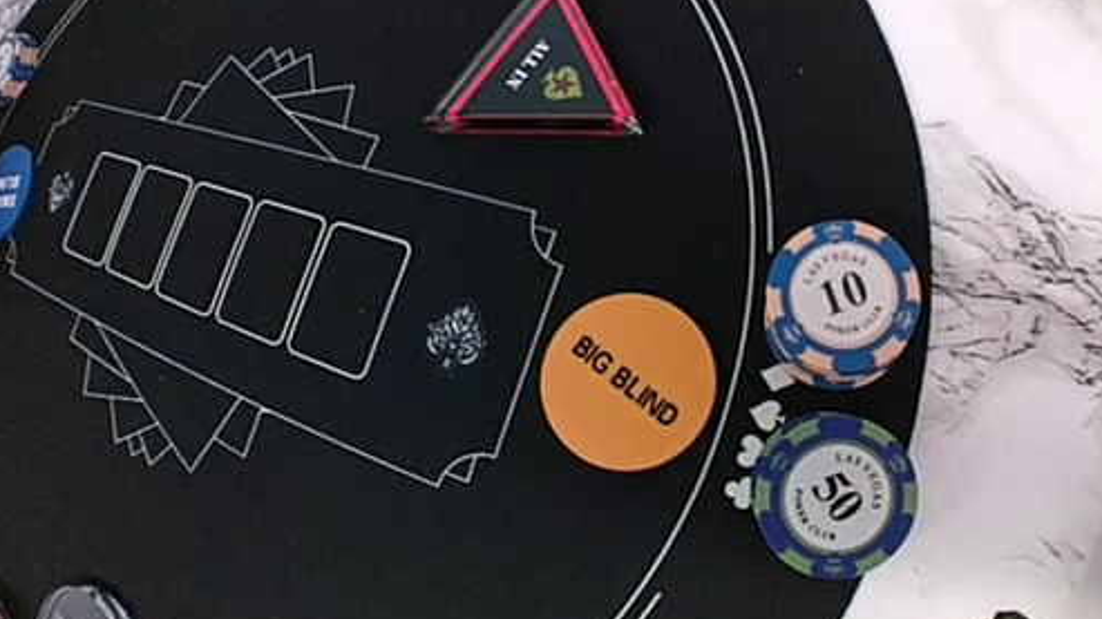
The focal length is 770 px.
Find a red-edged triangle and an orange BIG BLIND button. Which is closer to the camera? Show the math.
Red-edged triangle: at (542, 77), depth ≈ 23.6 cm
Orange BIG BLIND button: at (627, 374), depth ≈ 21.0 cm
Comparison: 21.0 < 23.6
Closer to the camera: orange BIG BLIND button
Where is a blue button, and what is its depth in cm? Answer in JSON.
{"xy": [5, 188], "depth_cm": 28.2}
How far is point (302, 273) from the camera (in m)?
0.240
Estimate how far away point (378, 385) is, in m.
0.226
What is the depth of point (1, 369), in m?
0.261
